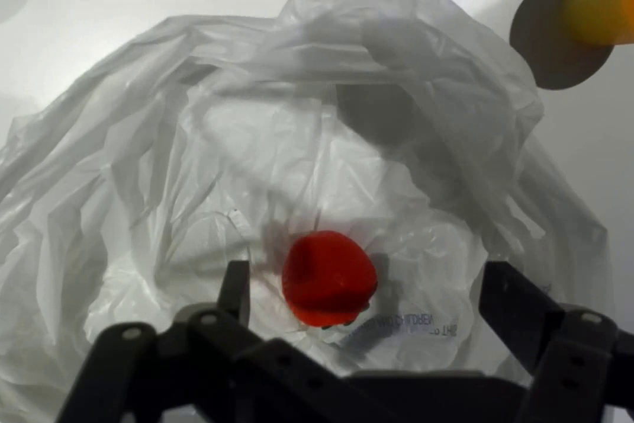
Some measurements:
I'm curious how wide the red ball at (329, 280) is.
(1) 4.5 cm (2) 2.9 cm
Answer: (1) 4.5 cm
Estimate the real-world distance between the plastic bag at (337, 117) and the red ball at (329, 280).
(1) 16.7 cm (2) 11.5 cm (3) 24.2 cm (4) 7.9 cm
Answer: (4) 7.9 cm
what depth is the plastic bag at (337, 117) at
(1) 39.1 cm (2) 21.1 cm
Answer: (2) 21.1 cm
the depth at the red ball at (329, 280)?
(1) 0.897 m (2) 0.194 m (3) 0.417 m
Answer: (2) 0.194 m
